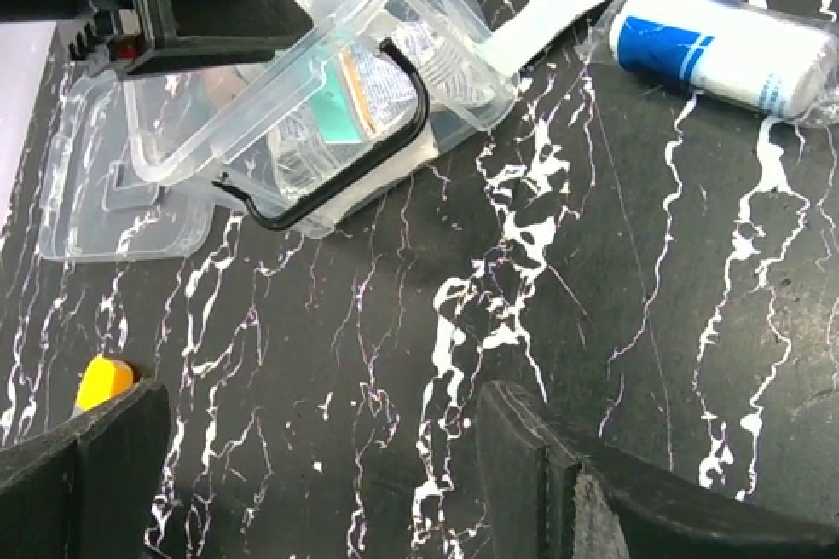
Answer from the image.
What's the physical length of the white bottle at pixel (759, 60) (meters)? The longest measurement of the white bottle at pixel (759, 60) is around 0.084 m.
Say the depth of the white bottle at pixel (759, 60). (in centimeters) The estimated depth of the white bottle at pixel (759, 60) from the camera is 24.7 cm.
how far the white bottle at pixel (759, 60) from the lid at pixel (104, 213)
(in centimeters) The segment joining the white bottle at pixel (759, 60) and the lid at pixel (104, 213) has a length of 49.7 cm.
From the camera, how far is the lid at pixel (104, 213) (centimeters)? Measured from the camera, the lid at pixel (104, 213) is 58.0 cm away.
